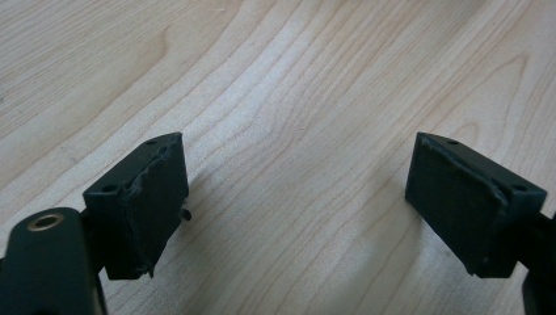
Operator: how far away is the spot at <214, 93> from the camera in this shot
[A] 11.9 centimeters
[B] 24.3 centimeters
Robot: [A] 11.9 centimeters
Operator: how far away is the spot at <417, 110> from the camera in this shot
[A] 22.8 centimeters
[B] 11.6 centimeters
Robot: [B] 11.6 centimeters
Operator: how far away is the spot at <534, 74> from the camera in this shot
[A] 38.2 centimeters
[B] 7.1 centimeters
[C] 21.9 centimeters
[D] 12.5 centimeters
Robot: [D] 12.5 centimeters
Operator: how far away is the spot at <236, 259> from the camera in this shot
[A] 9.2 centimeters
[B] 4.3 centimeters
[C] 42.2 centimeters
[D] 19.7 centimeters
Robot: [A] 9.2 centimeters
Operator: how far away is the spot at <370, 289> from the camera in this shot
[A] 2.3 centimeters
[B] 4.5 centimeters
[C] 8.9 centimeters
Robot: [C] 8.9 centimeters
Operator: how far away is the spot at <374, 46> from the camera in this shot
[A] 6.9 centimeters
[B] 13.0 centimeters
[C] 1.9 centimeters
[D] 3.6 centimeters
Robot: [B] 13.0 centimeters
